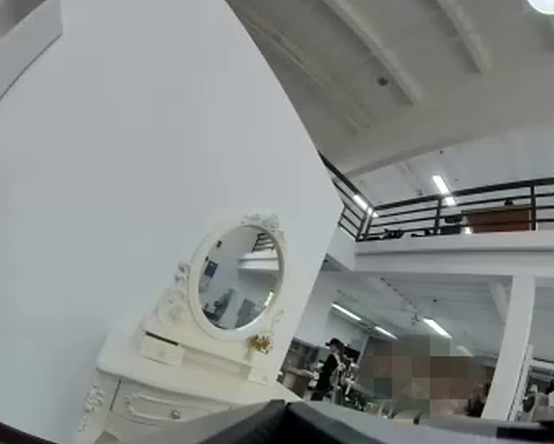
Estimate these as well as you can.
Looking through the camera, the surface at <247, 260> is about 1.39 meters away.
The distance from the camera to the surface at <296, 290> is 1.48 meters.
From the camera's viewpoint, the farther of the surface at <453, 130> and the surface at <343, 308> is the surface at <343, 308>.
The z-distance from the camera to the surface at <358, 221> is 4.94 meters.
